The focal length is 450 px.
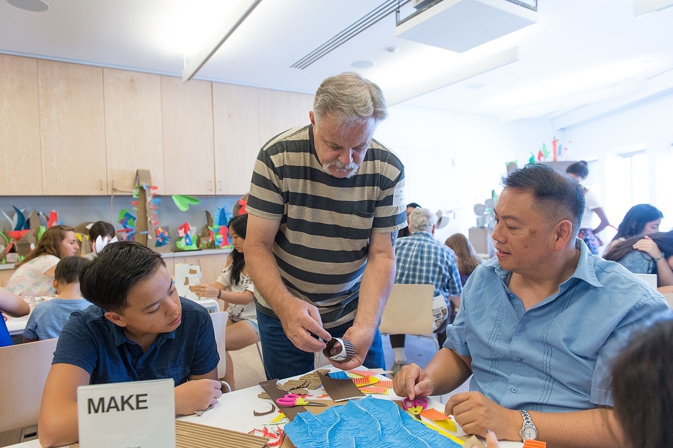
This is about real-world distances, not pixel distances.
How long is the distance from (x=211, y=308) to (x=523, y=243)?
250 cm

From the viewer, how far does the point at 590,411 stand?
1043 mm

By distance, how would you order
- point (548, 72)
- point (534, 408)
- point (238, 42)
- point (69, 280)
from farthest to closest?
point (548, 72)
point (238, 42)
point (69, 280)
point (534, 408)

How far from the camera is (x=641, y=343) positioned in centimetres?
57

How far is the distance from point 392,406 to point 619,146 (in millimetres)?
8504

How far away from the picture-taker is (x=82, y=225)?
5156 millimetres

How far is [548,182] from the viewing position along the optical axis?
48.6 inches

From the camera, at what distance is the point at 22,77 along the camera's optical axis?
4.61 metres

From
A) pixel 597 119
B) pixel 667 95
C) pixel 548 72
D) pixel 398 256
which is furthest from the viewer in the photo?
pixel 597 119

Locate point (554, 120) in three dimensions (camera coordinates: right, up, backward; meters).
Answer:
(4.41, 2.09, -9.10)

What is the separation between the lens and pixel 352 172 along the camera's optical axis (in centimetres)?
143

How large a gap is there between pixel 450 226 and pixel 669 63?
3815 mm

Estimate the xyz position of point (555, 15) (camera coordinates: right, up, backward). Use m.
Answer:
(2.02, 1.91, -4.12)

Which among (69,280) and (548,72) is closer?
(69,280)

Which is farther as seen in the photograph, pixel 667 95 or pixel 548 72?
pixel 667 95

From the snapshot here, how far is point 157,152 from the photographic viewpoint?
5297 mm

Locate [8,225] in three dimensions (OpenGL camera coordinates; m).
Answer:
(-3.57, -0.02, -4.88)

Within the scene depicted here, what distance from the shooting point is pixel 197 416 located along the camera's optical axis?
1.13m

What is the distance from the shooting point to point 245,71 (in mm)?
5363

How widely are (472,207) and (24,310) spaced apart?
721 centimetres

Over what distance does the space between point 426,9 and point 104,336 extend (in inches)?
125

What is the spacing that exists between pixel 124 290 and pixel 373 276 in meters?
0.76

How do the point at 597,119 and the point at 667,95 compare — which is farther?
the point at 597,119
